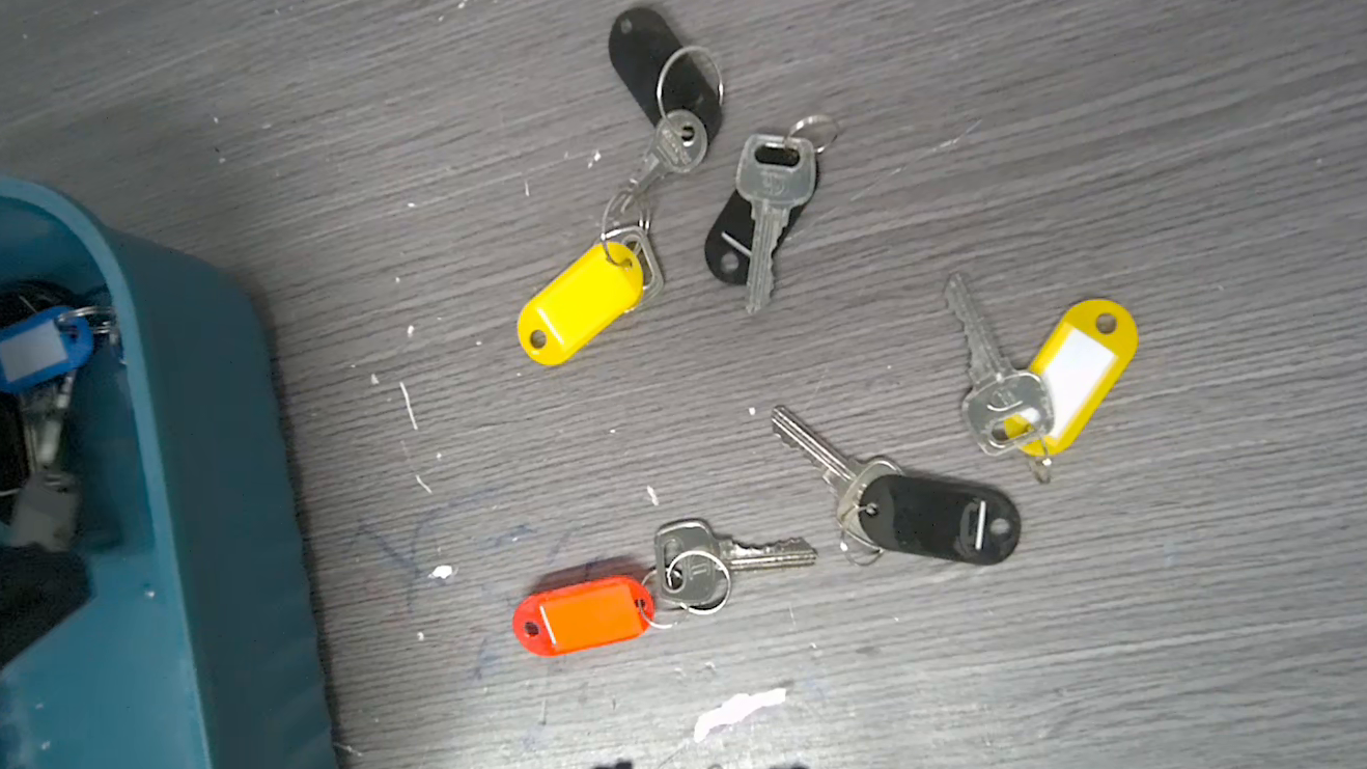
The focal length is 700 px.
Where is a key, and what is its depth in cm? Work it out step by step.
Location: (697, 558)
Edges: (656, 566), (807, 566)
Size in the image = 807 - 656 = 151 px
True size ≈ 5.1 cm
Distance = focal length * true size / size in the image = 700 * 5.1 / 151 = 23.6 cm
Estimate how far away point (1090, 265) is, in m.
0.213
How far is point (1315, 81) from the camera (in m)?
0.203
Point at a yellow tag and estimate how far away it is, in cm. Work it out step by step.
Location: (593, 295)
Edges: (527, 353), (635, 256)
Size in the image = sqrt((635 - 527)^2 + (353 - 256)^2) = 145 px
True size ≈ 4.9 cm
Distance = focal length * true size / size in the image = 700 * 4.9 / 145 = 23.7 cm
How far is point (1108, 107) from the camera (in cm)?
21.2
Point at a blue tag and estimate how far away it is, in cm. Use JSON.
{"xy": [39, 347], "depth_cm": 24.5}
